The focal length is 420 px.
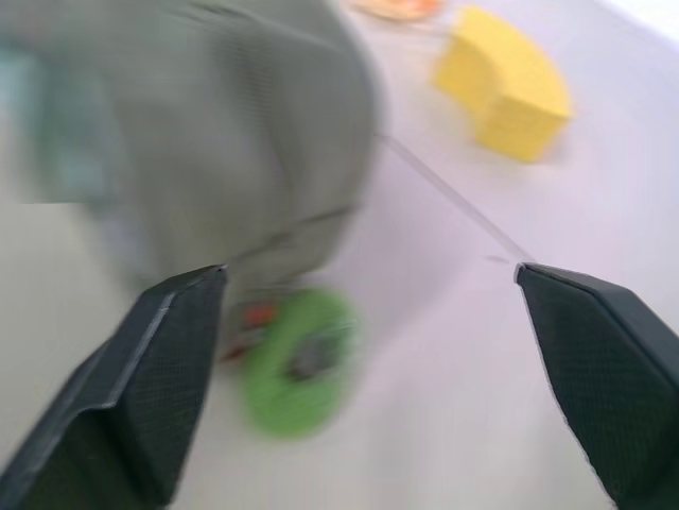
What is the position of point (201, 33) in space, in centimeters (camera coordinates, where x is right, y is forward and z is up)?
(-3.3, 10.4, 5.5)

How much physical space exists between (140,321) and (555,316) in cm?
7.9

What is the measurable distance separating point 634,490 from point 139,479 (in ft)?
0.25

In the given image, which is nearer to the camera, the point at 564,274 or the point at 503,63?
the point at 564,274

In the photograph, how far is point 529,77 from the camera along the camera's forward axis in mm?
320

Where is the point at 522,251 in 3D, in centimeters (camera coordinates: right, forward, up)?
(12.9, 28.6, 0.2)

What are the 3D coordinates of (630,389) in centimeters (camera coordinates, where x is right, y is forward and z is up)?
(4.5, 6.3, -2.1)

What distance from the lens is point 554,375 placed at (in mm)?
86

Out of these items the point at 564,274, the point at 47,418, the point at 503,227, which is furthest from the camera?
the point at 503,227

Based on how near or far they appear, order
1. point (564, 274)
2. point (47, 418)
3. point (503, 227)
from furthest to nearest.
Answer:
point (503, 227) → point (564, 274) → point (47, 418)

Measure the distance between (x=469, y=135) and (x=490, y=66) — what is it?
54 mm

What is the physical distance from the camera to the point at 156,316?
6.9 cm

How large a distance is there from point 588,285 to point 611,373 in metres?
0.02

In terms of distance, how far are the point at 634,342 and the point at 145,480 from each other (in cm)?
7.7

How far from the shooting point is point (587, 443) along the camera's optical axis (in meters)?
0.07

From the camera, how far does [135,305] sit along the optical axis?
0.07 m

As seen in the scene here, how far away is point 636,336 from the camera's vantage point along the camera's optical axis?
2.50 inches

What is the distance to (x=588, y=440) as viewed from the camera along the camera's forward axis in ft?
0.24

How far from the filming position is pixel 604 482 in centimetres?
7.0

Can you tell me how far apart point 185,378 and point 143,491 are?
0.059 feet

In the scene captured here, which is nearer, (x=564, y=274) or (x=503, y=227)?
(x=564, y=274)

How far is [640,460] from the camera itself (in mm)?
62

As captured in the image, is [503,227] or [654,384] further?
[503,227]
